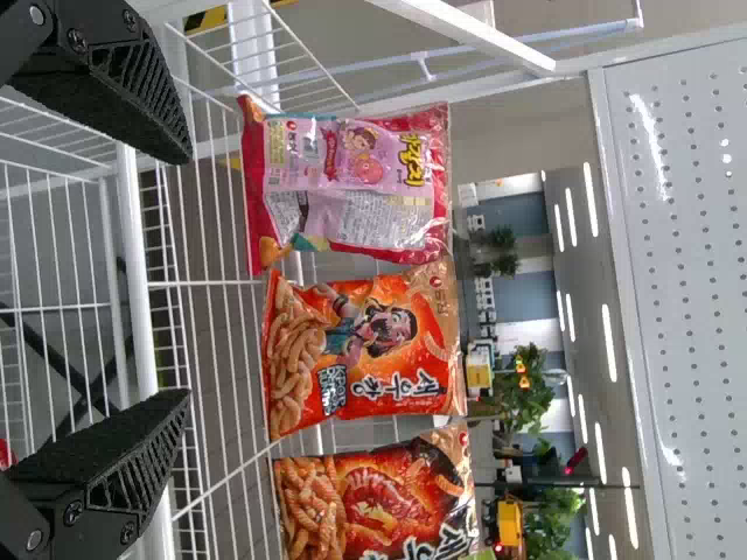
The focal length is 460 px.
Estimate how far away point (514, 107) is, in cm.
142.4
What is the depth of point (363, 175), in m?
0.44
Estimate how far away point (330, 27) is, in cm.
163.4
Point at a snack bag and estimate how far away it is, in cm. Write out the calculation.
Pixel: (395, 502)
Edges: (283, 522), (473, 488)
Span in the image = sqrt((473 - 283)**2 + (522 - 488)**2) = 193 px
True span ~ 19.3 cm
Depth = focal length * true span / span in the image = 460 * 19.3 / 193 = 46.0 cm
